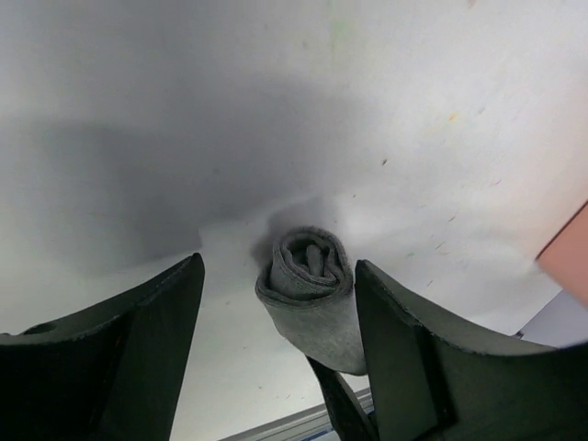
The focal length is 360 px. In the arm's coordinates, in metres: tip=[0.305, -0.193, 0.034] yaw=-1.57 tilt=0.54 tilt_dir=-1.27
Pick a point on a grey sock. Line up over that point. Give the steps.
Grey sock: at (305, 288)
Going straight down, the gripper lands at: (251, 226)
Error right in the picture ≈ 0.009 m
Error up in the picture ≈ -0.013 m
Picture right, in the arm's axes = (cos(yaw), sin(yaw)) = (cos(-1.57), sin(-1.57)) = (0.001, -1.000)
Picture up, in the arm's axes = (-sin(yaw), cos(yaw)) = (1.000, 0.001)
Move = error right · picture right + error up · picture up = 0.009 · (0.001, -1.000) + (-0.013) · (1.000, 0.001) = (-0.013, -0.009) m
Target = tip + move = (0.305, -0.193) + (-0.013, -0.009) = (0.292, -0.202) m
Length of the move = √((-0.013)² + (-0.009)²) = 0.016 m
Lined up already (within 0.02 m)? 0.016 < 0.02, so yes
